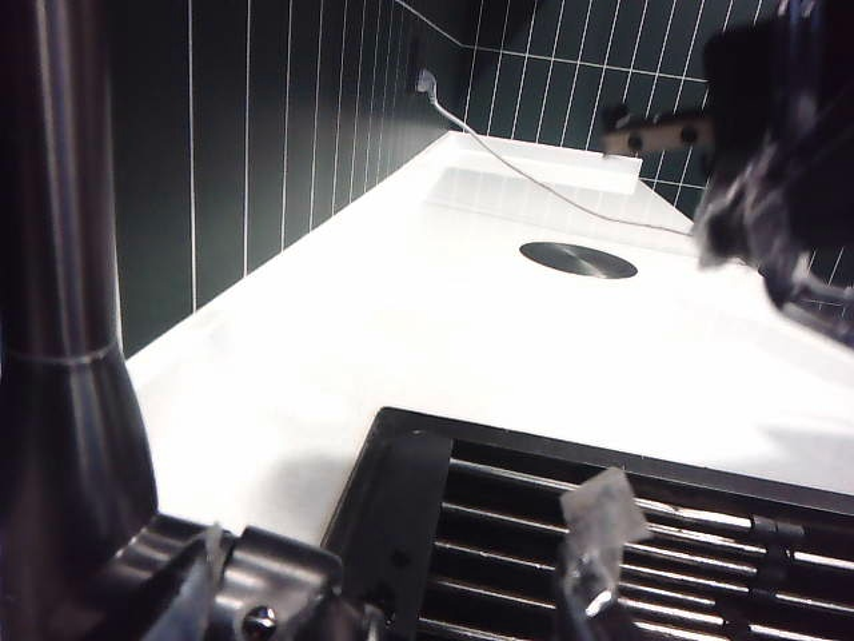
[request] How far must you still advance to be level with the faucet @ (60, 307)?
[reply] 5.6 cm
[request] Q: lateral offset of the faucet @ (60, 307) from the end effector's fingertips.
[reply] left 7.6 cm
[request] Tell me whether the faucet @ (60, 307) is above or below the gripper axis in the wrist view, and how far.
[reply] up 1.6 cm
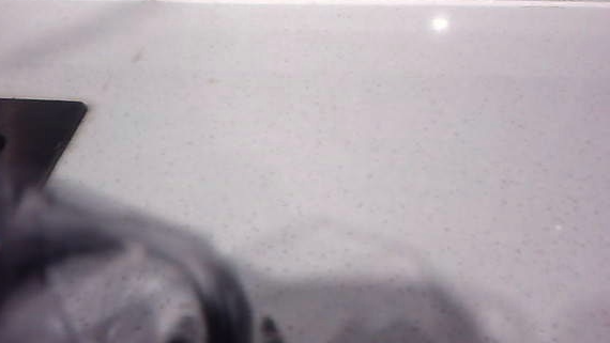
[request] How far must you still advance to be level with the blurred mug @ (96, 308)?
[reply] 3.9 cm
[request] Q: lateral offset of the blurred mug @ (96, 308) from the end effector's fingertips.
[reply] left 4.7 cm
